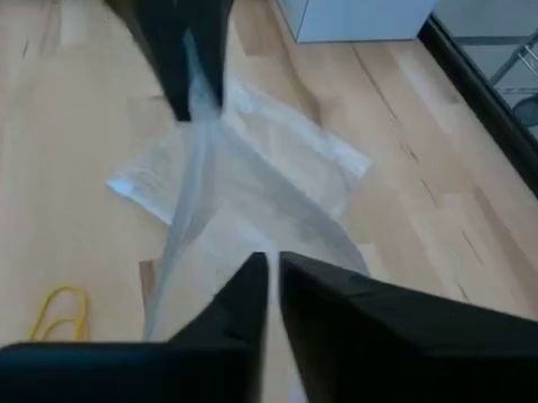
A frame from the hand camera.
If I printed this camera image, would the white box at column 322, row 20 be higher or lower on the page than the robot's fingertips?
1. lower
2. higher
2
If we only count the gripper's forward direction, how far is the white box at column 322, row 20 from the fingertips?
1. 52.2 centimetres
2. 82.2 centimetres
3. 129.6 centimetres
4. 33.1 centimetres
4
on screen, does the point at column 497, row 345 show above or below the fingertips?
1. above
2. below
2
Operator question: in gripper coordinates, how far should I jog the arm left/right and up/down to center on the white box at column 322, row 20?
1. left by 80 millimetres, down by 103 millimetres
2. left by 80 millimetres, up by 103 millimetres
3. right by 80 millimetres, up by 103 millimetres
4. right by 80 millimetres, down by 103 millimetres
3
